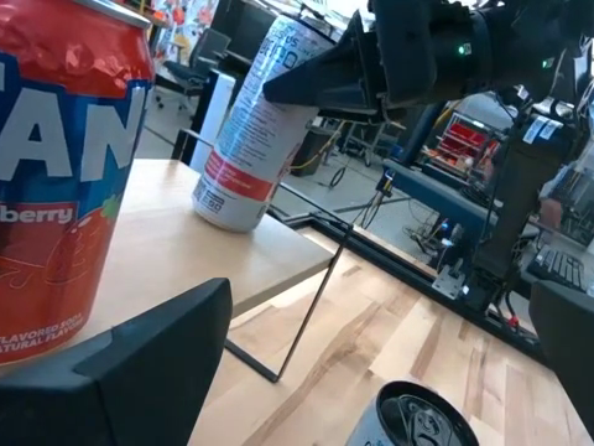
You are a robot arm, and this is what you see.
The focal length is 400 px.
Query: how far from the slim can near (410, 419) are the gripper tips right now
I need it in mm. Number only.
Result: 112
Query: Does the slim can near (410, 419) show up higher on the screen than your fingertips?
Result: no
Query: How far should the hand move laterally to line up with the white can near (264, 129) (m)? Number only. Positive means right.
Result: -0.067
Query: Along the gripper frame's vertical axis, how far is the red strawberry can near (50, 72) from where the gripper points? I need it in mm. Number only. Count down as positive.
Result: -58
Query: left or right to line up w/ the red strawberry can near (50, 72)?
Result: left
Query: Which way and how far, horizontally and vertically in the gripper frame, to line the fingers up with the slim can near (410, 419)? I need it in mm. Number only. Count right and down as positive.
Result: (21, 97)
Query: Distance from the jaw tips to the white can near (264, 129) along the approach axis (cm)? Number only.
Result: 18.2
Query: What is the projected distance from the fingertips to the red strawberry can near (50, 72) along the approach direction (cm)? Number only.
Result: 1.3
